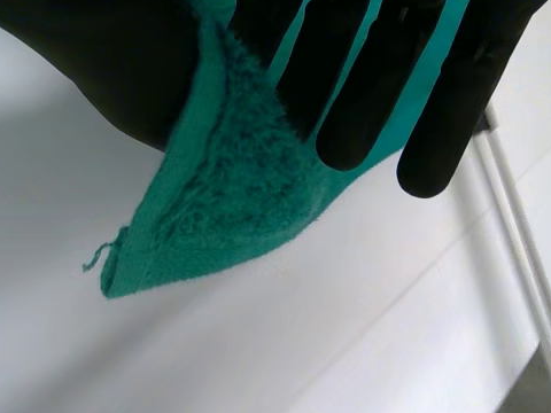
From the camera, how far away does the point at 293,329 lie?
0.257m

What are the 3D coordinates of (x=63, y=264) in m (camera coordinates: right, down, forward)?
(-0.092, 0.025, 0.200)

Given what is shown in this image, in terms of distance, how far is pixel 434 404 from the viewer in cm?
30.9

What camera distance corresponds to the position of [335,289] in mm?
275

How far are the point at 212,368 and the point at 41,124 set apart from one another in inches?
5.55

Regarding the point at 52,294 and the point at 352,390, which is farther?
the point at 352,390

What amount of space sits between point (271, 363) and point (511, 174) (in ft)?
0.904

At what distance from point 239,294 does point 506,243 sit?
0.821ft

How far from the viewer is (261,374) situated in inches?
9.58

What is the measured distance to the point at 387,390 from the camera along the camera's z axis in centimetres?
28.8

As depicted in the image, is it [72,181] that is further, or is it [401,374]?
[401,374]

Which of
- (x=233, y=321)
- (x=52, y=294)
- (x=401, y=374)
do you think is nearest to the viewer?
(x=52, y=294)

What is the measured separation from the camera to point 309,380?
259mm

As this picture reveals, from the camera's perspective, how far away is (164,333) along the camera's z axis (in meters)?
0.220

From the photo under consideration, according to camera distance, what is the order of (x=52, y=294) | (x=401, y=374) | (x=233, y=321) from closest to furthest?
1. (x=52, y=294)
2. (x=233, y=321)
3. (x=401, y=374)

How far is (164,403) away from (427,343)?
182 mm

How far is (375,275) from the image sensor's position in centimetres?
29.3

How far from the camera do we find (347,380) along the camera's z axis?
0.273m

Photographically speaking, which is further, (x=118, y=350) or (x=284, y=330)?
(x=284, y=330)

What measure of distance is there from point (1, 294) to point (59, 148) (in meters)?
0.065

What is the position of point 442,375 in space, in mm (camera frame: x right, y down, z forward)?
(116, 117, 316)

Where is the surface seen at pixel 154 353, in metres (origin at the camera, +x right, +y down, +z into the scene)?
(-0.057, 0.069, 0.216)

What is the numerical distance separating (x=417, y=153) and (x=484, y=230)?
10.72 inches
